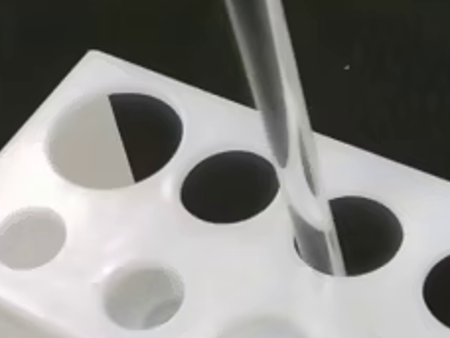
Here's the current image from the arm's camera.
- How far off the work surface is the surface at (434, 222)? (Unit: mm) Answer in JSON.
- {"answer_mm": 90}
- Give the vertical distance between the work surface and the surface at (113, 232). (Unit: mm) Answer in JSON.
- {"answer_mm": 90}
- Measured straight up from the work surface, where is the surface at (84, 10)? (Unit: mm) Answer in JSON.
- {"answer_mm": 0}
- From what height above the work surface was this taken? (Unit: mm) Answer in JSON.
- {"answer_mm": 290}
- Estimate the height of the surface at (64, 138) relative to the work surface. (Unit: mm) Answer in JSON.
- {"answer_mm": 84}
